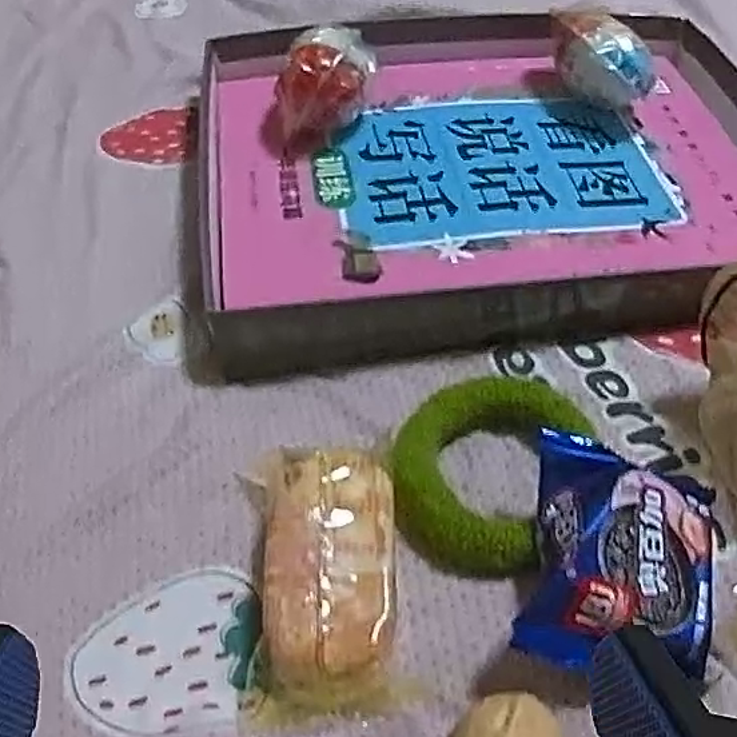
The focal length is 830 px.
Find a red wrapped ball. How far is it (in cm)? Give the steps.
Position in the image: (330, 74)
Edges: (276, 84), (366, 104)
Apparent size = √((366 - 276)² + (104 - 84)²) = 92 px
True size ≈ 4.7 cm
Depth = focal length · true size / apparent size = 830 · 4.7 / 92 = 42.4 cm
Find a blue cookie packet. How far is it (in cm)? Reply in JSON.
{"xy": [617, 554], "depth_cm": 23.1}
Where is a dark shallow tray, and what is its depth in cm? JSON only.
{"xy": [524, 314], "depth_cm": 32.4}
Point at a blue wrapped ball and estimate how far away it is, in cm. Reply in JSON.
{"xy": [604, 54], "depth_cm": 39.0}
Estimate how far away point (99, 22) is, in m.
0.515
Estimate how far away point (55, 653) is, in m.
0.250
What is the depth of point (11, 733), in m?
0.105
